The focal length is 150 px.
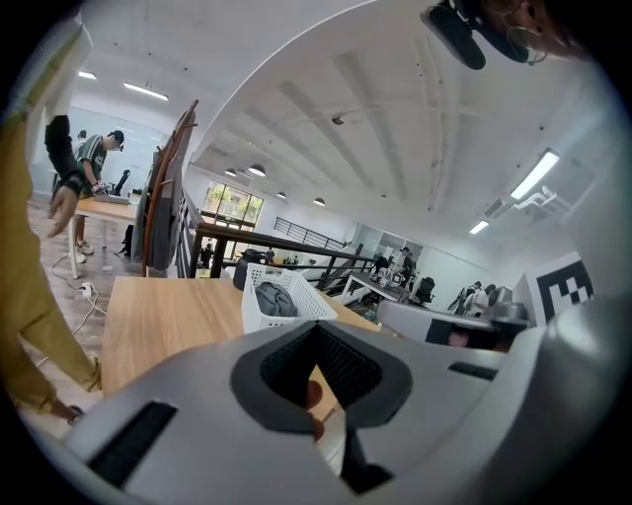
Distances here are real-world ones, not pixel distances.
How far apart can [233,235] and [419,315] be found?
0.97m

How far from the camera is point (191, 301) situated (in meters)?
0.48

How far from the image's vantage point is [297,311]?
2.048 ft

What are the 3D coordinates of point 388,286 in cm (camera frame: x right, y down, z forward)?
(109.3, 56.1, 208.2)

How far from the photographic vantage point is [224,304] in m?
0.57

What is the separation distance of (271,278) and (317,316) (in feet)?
0.89

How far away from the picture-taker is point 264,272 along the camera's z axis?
24.91 inches

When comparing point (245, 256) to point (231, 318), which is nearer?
point (231, 318)

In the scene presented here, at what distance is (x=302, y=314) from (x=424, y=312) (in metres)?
0.56

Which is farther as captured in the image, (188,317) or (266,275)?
(266,275)

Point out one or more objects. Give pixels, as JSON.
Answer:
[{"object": "basket", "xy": [300, 314]}]

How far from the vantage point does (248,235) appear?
0.94 metres

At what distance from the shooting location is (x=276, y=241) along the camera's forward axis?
1.13 m

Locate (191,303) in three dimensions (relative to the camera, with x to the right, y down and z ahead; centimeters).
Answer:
(-49.7, 21.6, 47.4)

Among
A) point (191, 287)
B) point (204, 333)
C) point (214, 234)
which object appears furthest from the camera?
point (214, 234)

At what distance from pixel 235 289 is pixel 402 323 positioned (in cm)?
79.0

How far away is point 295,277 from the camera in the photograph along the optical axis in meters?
0.71

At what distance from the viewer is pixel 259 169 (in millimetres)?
3702
